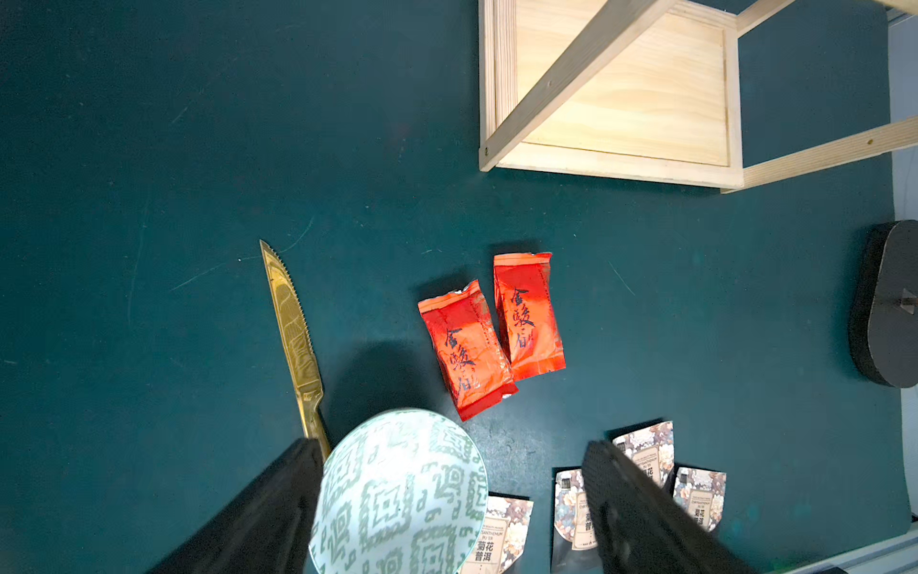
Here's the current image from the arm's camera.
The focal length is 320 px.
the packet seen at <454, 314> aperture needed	4.9 cm
